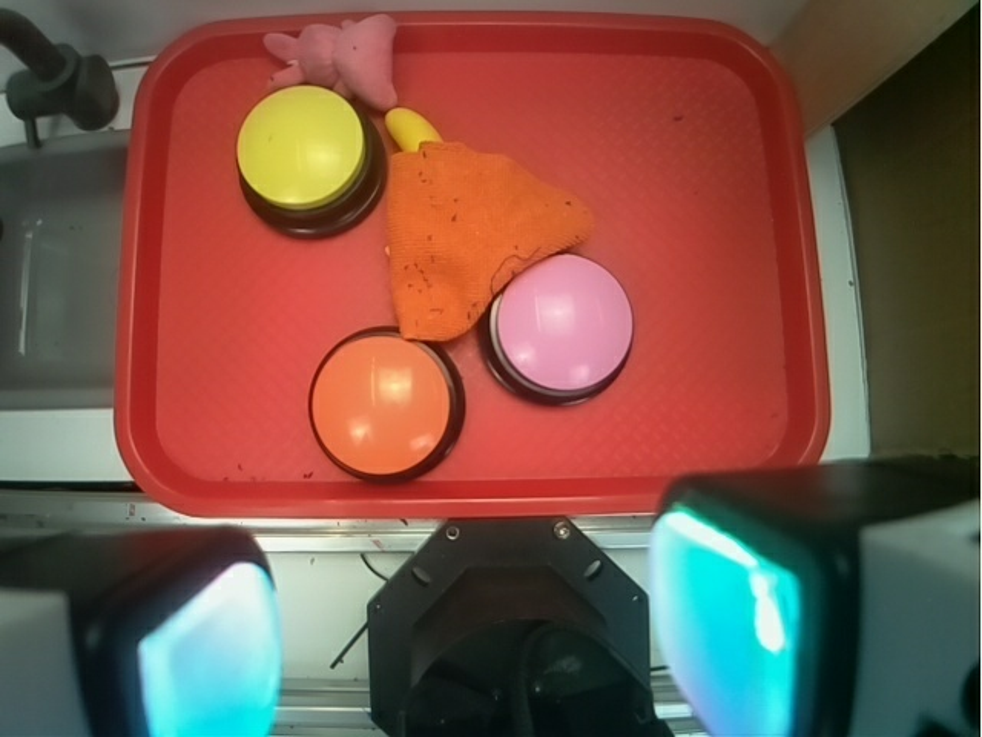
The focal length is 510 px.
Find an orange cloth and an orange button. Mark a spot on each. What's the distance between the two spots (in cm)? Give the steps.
Orange cloth: at (461, 238), depth ~ 26.9 cm
Orange button: at (384, 404), depth ~ 27.0 cm
Offset across the image ~ 9.7 cm
Depth offset = 27.0 - 26.9 = 0.1 cm
Distance = sqrt(offset across the image**2 + depth offset**2) = sqrt(9.7**2 + 0.1**2) = 9.7 cm
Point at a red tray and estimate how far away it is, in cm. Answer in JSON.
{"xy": [706, 200], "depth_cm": 31.5}
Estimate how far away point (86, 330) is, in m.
0.318
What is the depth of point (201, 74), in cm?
32.0
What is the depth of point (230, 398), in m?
0.303
